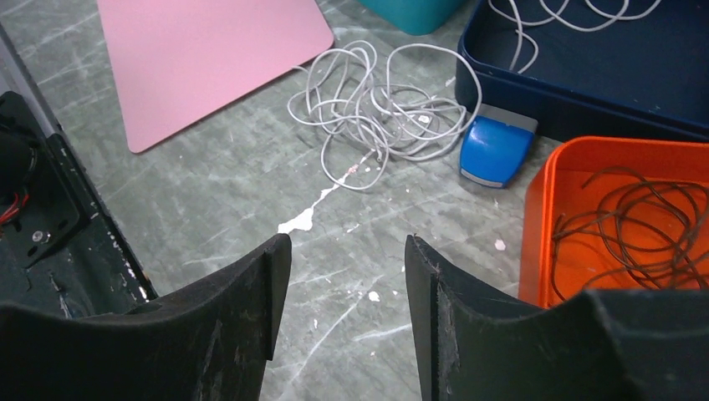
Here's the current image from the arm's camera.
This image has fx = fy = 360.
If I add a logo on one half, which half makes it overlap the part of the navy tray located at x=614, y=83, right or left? Right.
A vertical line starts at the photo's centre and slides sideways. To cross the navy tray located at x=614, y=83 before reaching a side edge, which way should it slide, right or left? Right.
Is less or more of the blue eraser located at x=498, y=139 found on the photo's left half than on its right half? Less.
